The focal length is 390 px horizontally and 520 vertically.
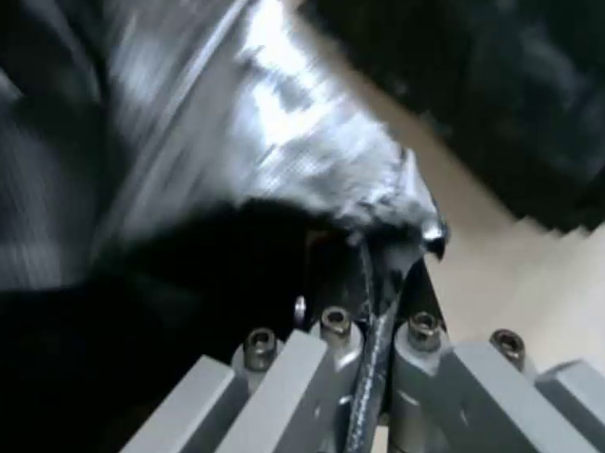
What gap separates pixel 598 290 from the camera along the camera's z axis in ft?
1.10

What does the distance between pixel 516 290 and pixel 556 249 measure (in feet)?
0.17

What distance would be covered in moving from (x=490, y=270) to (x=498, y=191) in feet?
0.37

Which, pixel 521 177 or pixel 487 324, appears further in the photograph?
pixel 487 324

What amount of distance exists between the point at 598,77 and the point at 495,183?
0.09 meters

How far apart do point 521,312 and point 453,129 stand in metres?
0.18

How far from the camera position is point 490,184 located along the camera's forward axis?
11.69 inches

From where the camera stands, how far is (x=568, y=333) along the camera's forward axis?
0.36 metres

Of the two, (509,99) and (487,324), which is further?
(487,324)

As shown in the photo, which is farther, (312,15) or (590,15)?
(312,15)

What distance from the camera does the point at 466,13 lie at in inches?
10.74

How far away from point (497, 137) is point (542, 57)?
5.1 centimetres

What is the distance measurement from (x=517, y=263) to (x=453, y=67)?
17.3 centimetres

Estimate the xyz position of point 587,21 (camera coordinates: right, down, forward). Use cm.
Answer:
(18.6, -10.0, 23.4)

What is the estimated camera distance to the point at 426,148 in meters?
0.38

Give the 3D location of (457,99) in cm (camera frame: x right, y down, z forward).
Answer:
(12.1, -7.5, 29.2)

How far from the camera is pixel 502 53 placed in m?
0.27

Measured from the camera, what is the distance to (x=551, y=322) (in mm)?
367

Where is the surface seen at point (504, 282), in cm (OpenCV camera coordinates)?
(20.6, 4.3, 38.2)

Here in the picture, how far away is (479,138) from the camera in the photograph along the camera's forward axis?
0.954 ft

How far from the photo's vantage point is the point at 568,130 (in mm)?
255
